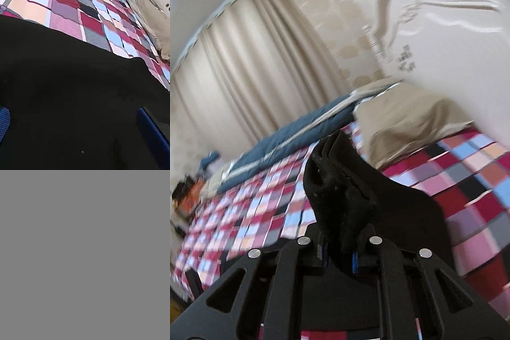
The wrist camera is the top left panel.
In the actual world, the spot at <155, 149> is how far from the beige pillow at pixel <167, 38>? 584 millimetres.
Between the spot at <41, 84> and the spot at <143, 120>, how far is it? 88 millimetres.
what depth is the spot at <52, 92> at 139 millimetres.
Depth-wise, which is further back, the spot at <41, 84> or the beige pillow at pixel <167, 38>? The beige pillow at pixel <167, 38>.
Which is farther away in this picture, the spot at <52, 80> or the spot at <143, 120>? The spot at <52, 80>.
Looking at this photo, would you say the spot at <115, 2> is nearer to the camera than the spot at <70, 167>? No.
